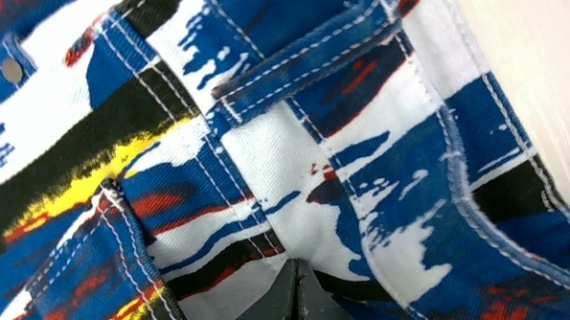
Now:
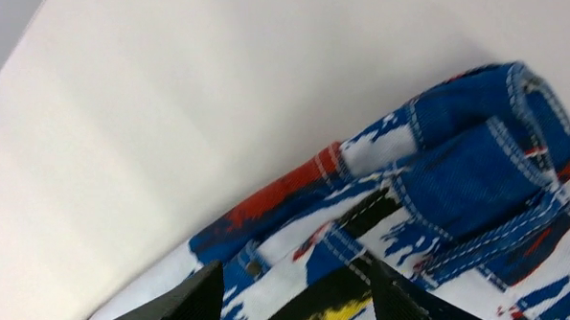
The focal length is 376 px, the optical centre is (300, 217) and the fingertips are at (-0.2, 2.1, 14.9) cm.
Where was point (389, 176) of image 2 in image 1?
out of view
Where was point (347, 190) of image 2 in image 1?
out of view
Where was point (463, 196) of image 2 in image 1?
out of view
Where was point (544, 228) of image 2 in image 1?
[365, 52]
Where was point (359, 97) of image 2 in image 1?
out of view
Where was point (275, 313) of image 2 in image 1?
[53, 145]
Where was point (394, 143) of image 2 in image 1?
out of view
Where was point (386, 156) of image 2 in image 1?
out of view
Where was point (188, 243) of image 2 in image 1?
out of view
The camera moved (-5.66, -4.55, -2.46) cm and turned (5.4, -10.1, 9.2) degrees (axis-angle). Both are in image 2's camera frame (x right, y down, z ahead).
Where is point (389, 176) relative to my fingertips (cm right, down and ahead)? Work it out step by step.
Same point in image 1: out of view, so can't triangulate
Depth ≈ 13.7 cm
Right of the camera = (x - centre x) * depth / focal length = (389 - 300) * 13.7 / 376 = 3.2 cm
Down from the camera = (y - centre y) * depth / focal length = (176 - 217) * 13.7 / 376 = -1.5 cm
Offset = (right, down, depth) - fingertips = (3.2, -1.5, 13.7) - (-0.2, 2.1, 14.9) = (3.4, -3.6, -1.2) cm
Between the fingers? no
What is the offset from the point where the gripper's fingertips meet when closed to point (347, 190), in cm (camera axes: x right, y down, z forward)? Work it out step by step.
Same point in image 1: out of view, so can't triangulate
Depth ≈ 14.7 cm
Right of the camera = (x - centre x) * depth / focal length = (347 - 300) * 14.7 / 376 = 1.8 cm
Down from the camera = (y - centre y) * depth / focal length = (190 - 217) * 14.7 / 376 = -1.1 cm
Offset = (right, down, depth) - fingertips = (1.8, -1.1, 14.7) - (-0.2, 2.1, 14.9) = (2.0, -3.2, -0.2) cm
Between the fingers? no
